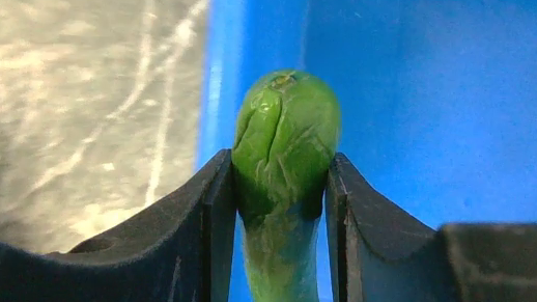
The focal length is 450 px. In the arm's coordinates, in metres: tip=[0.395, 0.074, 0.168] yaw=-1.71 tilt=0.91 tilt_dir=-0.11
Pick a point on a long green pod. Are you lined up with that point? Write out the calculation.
Long green pod: at (287, 132)
Where the gripper would land if lowered vertically: (283, 163)
Offset right in the image ≈ 0.003 m
Offset up in the image ≈ 0.012 m
Image right, in the arm's axes = (cos(yaw), sin(yaw)) = (cos(-1.71), sin(-1.71)) = (-0.139, -0.990)
Image up, in the arm's axes = (-sin(yaw), cos(yaw)) = (0.990, -0.139)
Move = offset right × image right + offset up × image up = 0.003 × (-0.139, -0.990) + 0.012 × (0.990, -0.139) = (0.011, -0.005) m
Goal = tip + move = (0.395, 0.074) + (0.011, -0.005) = (0.406, 0.069) m
Length of the move = √(0.011² + (-0.005)²) = 0.012 m
Lined up (within 0.02 m)? 0.012 < 0.02, so yes
